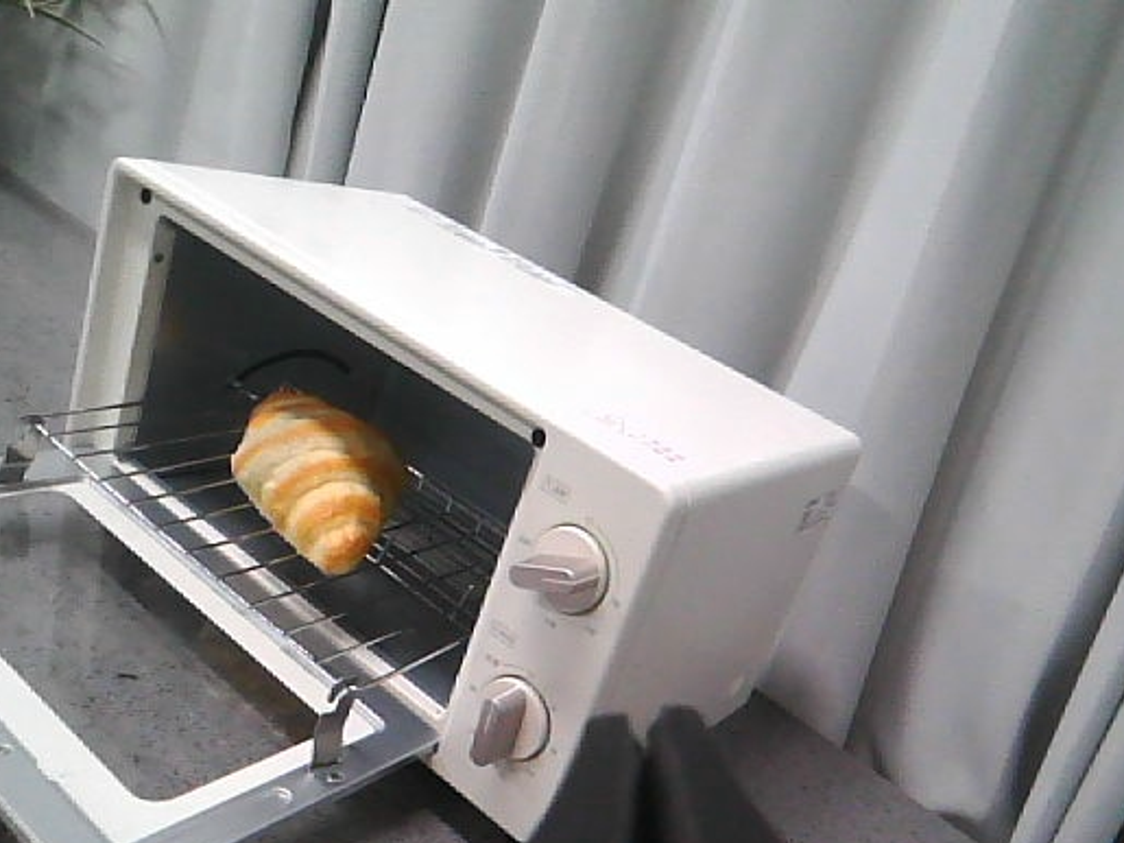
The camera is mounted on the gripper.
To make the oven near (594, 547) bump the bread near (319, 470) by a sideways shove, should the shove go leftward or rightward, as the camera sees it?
leftward
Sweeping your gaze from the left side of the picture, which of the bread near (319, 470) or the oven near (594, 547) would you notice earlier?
the bread
